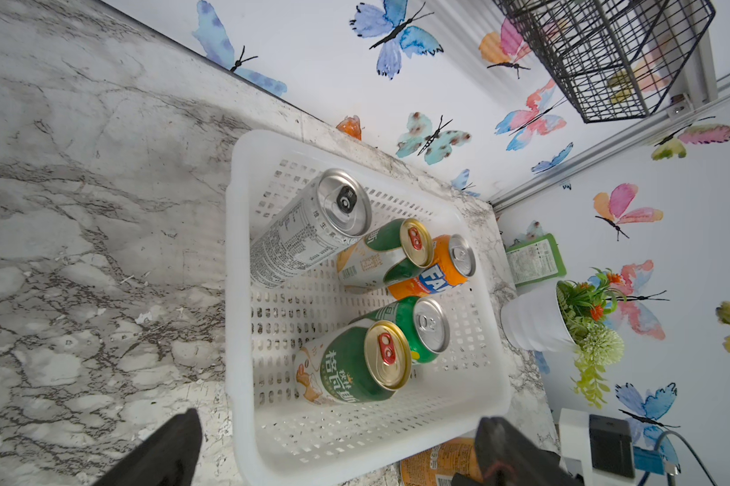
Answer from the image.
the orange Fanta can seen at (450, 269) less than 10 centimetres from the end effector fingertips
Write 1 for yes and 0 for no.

0

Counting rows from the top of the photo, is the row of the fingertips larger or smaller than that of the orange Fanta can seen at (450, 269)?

Larger.

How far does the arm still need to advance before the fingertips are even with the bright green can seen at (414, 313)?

17.2 centimetres.

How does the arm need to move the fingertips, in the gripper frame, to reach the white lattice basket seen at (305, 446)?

2.5 centimetres left, 13.4 centimetres down and 8.2 centimetres forward.

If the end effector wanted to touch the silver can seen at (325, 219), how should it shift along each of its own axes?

0.8 centimetres left, 1.7 centimetres up and 13.8 centimetres forward.

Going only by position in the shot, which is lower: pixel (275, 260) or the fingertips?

The fingertips.

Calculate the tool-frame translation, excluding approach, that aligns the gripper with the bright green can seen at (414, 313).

7.4 centimetres right and 8.4 centimetres down.

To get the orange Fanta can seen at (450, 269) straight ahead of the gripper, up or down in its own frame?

Down.

